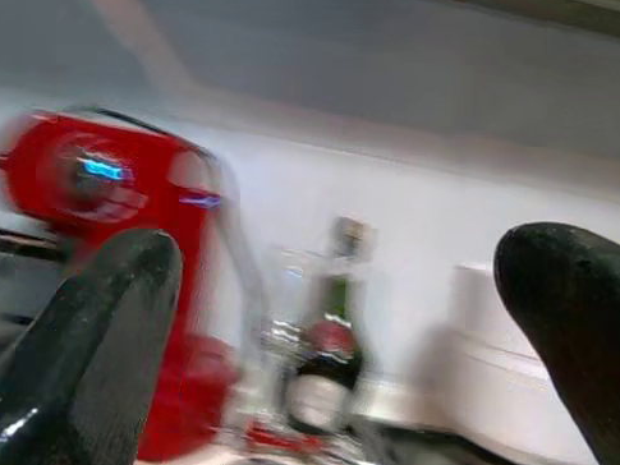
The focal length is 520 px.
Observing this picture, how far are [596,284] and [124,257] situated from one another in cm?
7.0

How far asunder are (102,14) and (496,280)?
711mm

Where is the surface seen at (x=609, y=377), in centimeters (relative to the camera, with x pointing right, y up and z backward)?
(4.2, -2.0, -7.4)

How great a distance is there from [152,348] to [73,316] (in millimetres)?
22

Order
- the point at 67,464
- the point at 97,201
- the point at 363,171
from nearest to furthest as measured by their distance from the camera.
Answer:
the point at 67,464 < the point at 97,201 < the point at 363,171

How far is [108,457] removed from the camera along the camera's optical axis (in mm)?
68

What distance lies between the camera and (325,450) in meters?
0.510

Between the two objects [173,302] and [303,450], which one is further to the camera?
[303,450]

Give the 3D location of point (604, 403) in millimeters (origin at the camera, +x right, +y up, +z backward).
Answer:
(42, -24, -76)

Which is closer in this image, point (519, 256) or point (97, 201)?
point (519, 256)

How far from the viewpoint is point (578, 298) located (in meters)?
0.079

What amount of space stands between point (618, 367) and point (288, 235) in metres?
0.593

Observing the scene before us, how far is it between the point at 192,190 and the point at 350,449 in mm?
295

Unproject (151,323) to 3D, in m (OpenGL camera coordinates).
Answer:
(-0.025, -0.015, -0.083)

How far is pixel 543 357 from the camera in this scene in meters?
0.092

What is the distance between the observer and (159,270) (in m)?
0.086

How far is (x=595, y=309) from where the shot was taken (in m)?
0.076

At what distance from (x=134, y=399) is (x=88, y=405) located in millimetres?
16

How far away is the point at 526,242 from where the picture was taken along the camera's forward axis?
0.306ft

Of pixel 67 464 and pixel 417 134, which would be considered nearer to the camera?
pixel 67 464

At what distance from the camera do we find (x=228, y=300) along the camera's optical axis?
642 millimetres

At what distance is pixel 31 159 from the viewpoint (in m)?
0.447

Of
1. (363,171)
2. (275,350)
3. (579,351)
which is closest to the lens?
(579,351)
